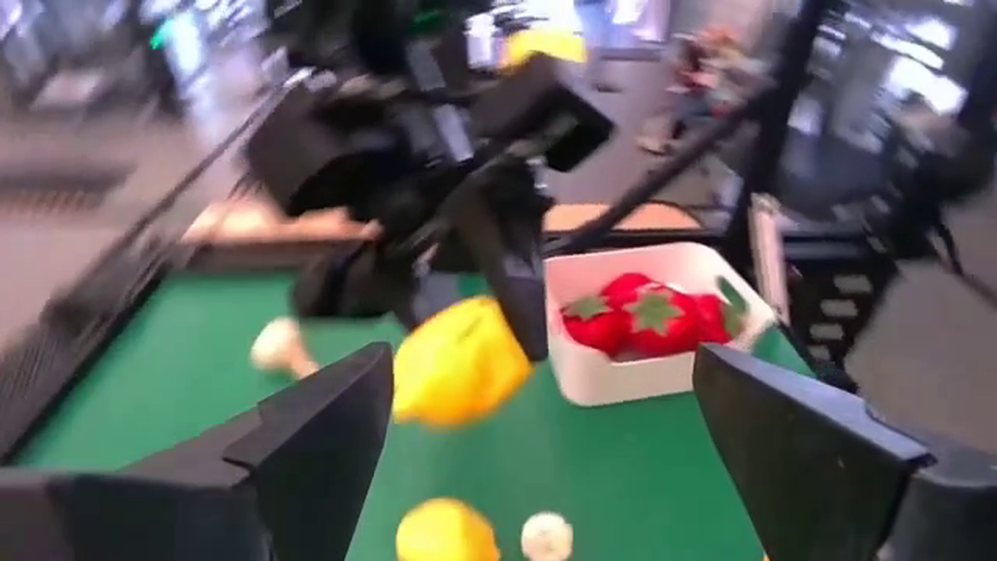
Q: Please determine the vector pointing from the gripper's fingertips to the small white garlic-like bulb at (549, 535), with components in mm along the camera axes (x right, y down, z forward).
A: 22, 152, 235
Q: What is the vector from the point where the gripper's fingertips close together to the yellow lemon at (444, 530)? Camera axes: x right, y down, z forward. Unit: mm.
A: -48, 142, 221
